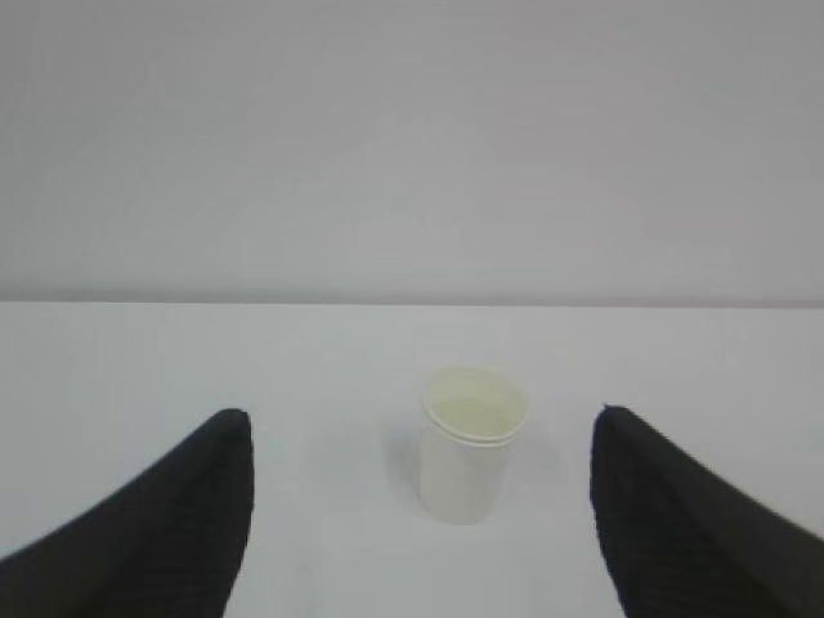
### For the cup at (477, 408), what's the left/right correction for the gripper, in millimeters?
Lining my fingers up with the cup at (477, 408) takes a sideways move of 40 millimeters to the right.

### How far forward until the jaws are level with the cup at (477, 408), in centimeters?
Looking down the gripper's axis, the fingertips are behind the cup at (477, 408) by 27.3 centimeters.

